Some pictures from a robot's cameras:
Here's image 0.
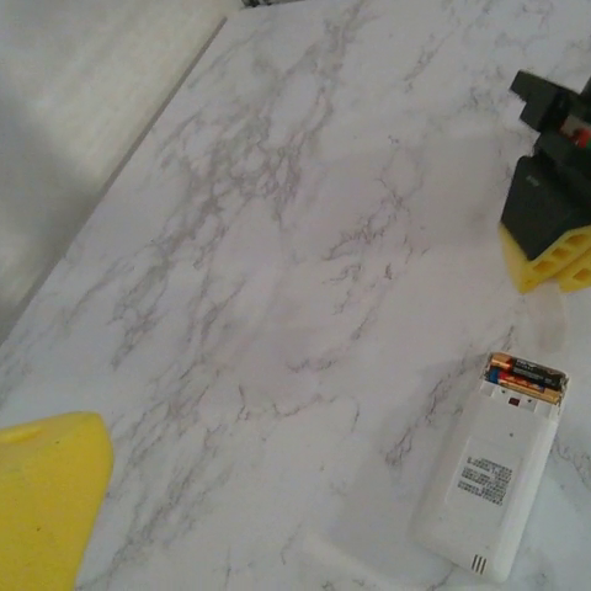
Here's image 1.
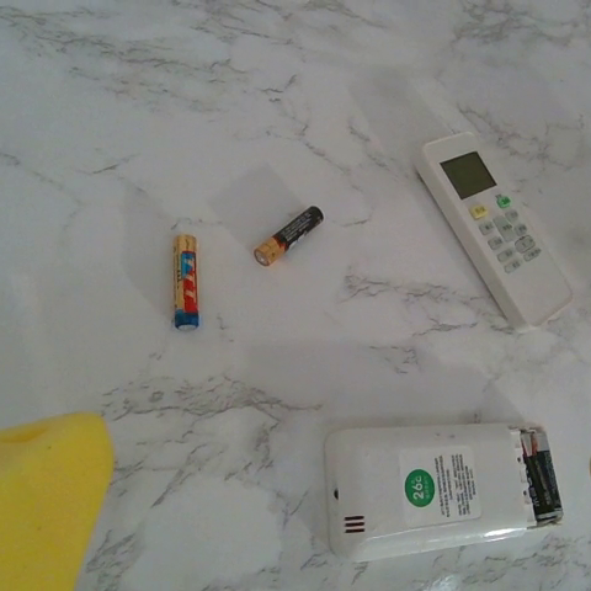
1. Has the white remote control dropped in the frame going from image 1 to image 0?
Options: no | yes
yes
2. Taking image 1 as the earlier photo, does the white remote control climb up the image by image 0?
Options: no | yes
no
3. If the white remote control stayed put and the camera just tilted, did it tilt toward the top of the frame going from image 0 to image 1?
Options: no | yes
no
